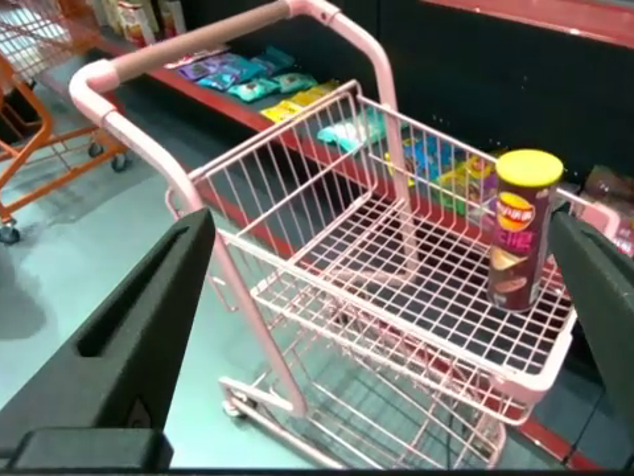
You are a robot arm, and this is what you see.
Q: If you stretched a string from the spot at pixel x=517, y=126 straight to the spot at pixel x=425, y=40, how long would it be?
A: 30.5 cm
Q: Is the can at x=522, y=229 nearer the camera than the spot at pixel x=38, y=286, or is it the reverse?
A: the can at x=522, y=229
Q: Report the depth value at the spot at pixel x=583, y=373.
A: 98.5 cm
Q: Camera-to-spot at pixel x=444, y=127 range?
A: 109.7 cm
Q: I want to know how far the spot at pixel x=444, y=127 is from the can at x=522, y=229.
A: 68.7 cm
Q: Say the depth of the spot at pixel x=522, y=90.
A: 91.7 cm
